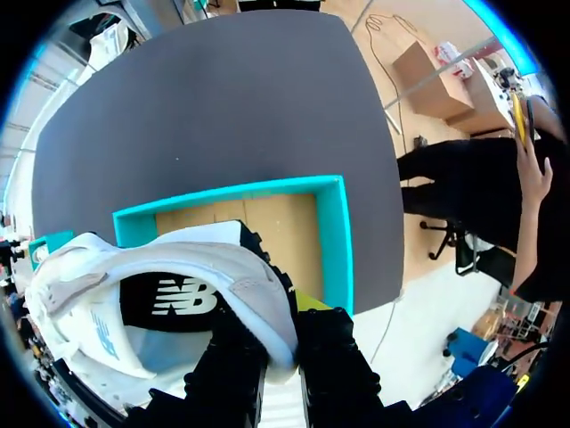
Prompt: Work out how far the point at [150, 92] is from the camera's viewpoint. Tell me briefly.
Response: Depth: 0.327 meters.

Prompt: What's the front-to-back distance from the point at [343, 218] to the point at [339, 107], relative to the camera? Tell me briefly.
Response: Roughly 0.124 meters.

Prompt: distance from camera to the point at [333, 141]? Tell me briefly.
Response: Roughly 0.386 meters.

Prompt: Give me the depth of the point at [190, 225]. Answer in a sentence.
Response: I'd say 0.364 meters.

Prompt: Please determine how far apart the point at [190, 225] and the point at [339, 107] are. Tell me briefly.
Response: Roughly 0.435 meters.

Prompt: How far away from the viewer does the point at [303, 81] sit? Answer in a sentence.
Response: That's 0.368 meters.

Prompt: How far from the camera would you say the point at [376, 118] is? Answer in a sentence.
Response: The camera is 0.392 meters from the point at [376, 118].

